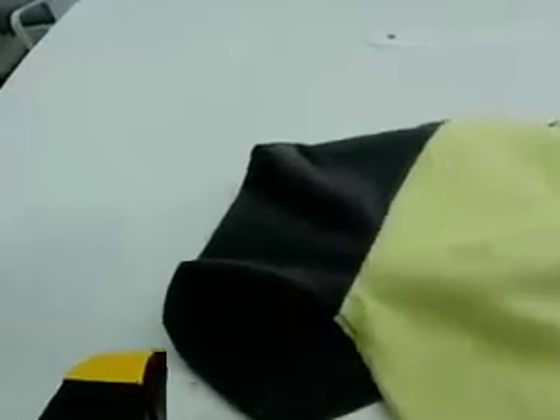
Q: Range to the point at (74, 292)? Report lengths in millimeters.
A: 202 mm
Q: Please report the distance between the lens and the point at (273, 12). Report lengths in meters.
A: 0.489 m
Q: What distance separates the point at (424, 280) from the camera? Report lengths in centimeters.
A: 16.9 cm
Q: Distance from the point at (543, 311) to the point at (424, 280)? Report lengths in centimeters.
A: 5.7 cm
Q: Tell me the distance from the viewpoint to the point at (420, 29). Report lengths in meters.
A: 0.431 m
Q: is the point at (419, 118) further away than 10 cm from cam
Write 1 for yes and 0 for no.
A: 1
